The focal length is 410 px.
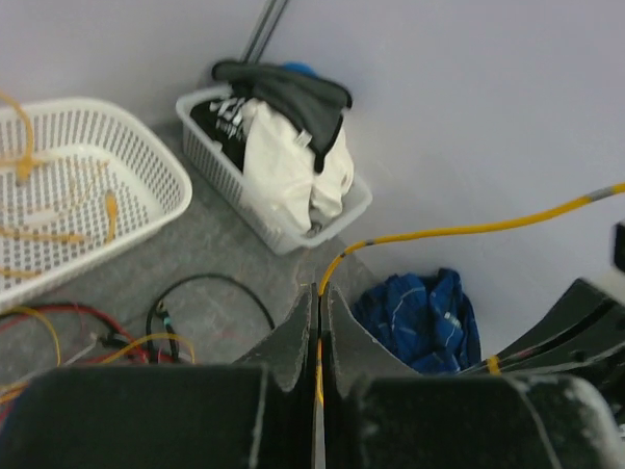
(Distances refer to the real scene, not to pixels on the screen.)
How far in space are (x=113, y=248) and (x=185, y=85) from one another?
41.7cm

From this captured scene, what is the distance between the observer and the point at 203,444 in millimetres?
30

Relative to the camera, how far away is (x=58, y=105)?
591mm

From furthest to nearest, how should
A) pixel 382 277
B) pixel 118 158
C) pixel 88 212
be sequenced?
pixel 382 277
pixel 118 158
pixel 88 212

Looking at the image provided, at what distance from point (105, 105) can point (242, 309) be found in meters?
0.379

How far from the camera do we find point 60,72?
578mm

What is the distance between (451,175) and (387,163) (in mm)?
127

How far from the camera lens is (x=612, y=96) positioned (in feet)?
1.837

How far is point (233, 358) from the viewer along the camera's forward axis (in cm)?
59.8

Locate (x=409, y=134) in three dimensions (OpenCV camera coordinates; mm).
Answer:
(179, -184, 748)

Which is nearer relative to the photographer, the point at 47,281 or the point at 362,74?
the point at 47,281

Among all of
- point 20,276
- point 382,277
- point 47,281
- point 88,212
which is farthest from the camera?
point 382,277

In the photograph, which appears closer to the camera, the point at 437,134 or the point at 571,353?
the point at 571,353

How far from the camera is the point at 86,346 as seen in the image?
1.669ft

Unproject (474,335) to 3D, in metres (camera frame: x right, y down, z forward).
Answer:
(0.300, 0.187, 0.740)

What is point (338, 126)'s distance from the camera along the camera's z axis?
2.447ft

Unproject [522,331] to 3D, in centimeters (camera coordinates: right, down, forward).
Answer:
(40.8, 18.8, 77.2)

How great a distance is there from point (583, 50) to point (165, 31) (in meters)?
0.626

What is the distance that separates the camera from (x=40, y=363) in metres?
0.475

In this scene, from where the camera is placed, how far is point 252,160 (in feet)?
2.302

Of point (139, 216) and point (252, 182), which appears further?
point (252, 182)

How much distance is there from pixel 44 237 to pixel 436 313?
625 millimetres

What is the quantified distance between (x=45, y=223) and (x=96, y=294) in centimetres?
12.4
